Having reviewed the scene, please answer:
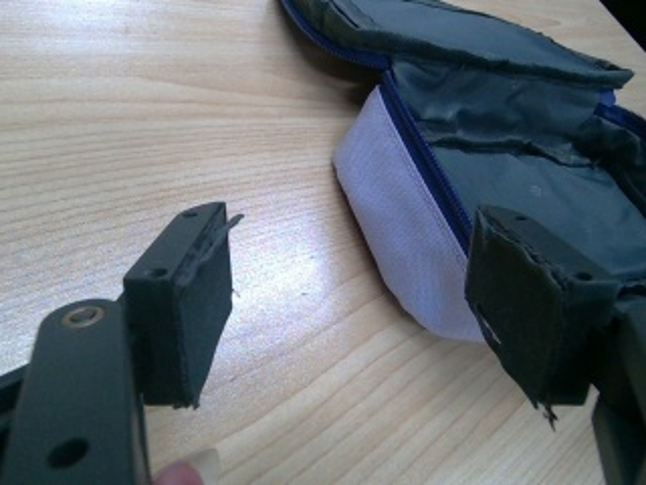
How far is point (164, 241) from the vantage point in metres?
0.084

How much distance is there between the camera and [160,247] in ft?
0.268

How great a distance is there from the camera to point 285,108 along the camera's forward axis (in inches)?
7.81

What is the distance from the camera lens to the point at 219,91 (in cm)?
18.6

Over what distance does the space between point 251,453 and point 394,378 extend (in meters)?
0.056

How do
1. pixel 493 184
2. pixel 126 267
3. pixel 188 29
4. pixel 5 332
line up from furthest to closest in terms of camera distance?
pixel 493 184
pixel 188 29
pixel 126 267
pixel 5 332

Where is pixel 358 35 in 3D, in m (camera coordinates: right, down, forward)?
(0.015, -0.089, 0.188)

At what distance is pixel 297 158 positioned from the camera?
18.6 centimetres

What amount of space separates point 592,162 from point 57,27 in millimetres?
298

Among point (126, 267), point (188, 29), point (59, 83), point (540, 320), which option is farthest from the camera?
point (188, 29)

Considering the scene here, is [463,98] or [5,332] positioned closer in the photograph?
[5,332]

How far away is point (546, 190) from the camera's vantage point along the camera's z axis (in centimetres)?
24.3

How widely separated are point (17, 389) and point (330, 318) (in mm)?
103

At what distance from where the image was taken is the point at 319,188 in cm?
18.4

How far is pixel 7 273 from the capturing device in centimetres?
11.9

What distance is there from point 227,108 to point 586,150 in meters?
0.226

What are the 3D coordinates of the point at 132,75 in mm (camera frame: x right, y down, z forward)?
(-75, -66, 171)

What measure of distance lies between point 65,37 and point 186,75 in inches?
1.80

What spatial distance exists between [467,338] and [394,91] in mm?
99

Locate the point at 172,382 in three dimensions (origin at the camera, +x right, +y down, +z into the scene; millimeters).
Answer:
(-26, 25, 77)

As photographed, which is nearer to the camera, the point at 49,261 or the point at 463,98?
the point at 49,261

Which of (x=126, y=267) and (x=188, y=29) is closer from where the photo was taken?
(x=126, y=267)

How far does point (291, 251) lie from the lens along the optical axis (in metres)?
0.163
